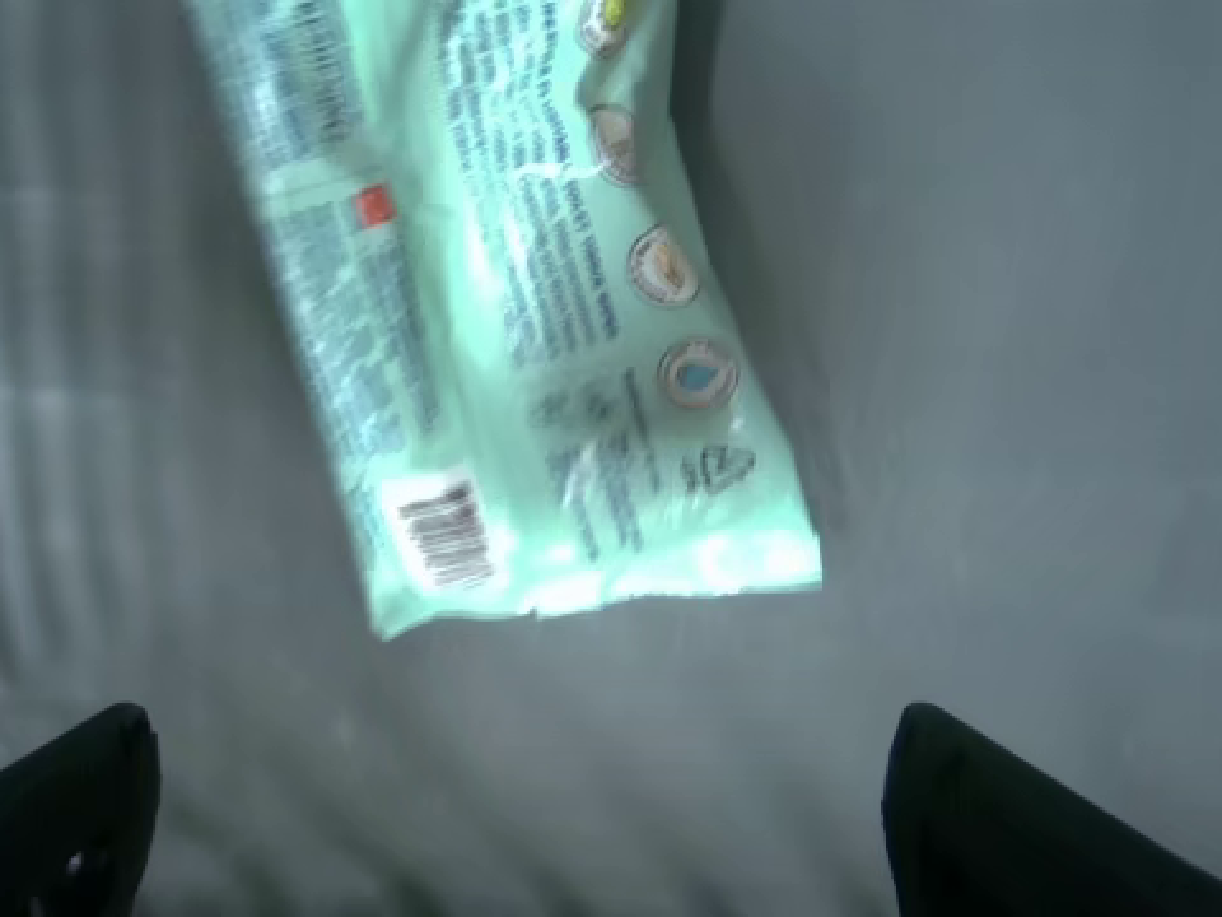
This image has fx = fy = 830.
Question: How wide is the barcode label located at (434, 505), so I know how far to open the claw?
Answer: 0.6 inches

Question: What's the distance from my viewpoint to the barcode label located at (434, 505)?
[a] 1.6 inches
[b] 0.8 inches
[c] 5.7 inches
[d] 3.0 inches
Answer: c

